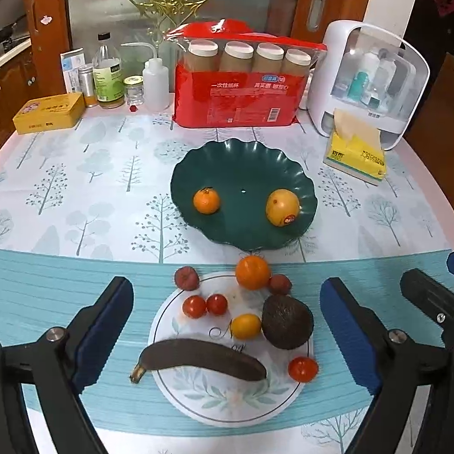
In camera coordinates, the yellow tissue pack seen at <355, 153> has a depth of 48 cm.
The camera is separated from the avocado seen at <287, 321> by 26 cm.
From the camera's viewpoint, the farther of the small yellow fruit seen at <245, 326> and the yellow tin seen at <49, 114> is the yellow tin.
Measured in 3D, the distance from the avocado seen at <287, 321> to the small yellow fruit seen at <245, 326> is 5 cm.
